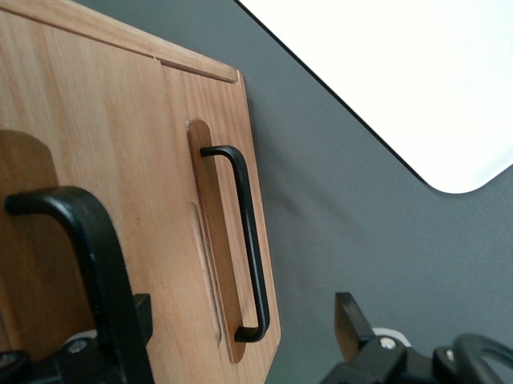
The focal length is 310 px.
approach-axis distance from the jaw tips to the long black metal bar handle at pixel (244, 335): 100 mm
TCP vertical move in camera frame for the long black metal bar handle at pixel (244, 335): down
